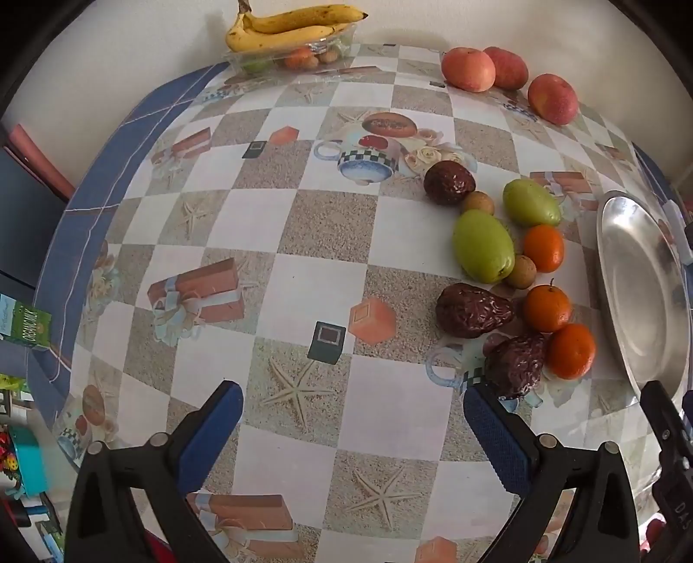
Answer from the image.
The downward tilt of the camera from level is 70°.
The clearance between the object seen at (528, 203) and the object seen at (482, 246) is 0.03 m.
